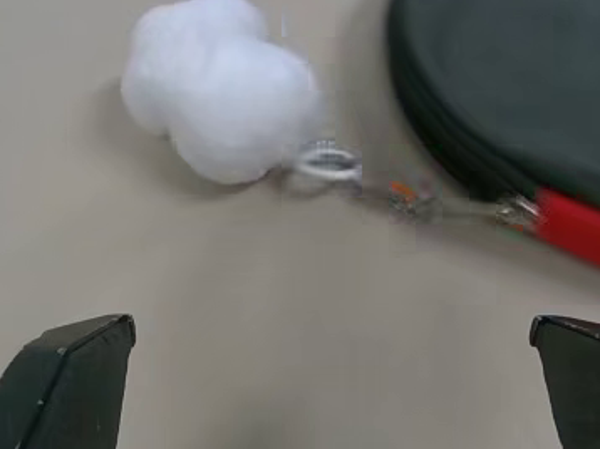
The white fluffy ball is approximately 4.0 cm in width.
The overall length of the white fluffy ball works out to 5.7 cm.
